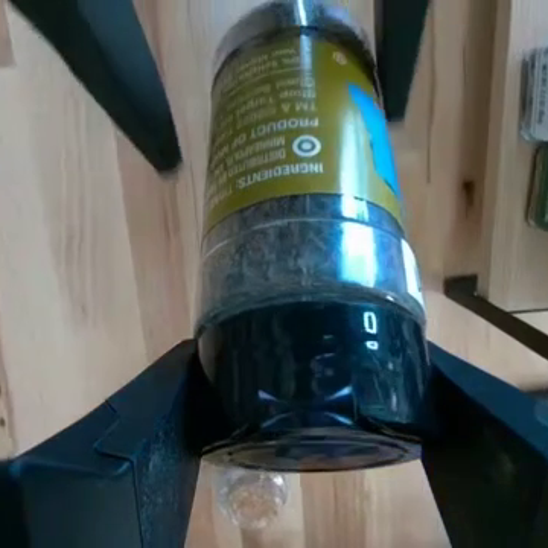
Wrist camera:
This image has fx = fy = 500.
Based on the hand-eye camera, up or down to aim at the yellow-green label? Up.
Give the along-axis distance from the fingertip plane to the yellow-green label. ~0.005 m.
How far apart sideways are the gripper tips and the yellow-green label, and in what direction? 0.005 m left.
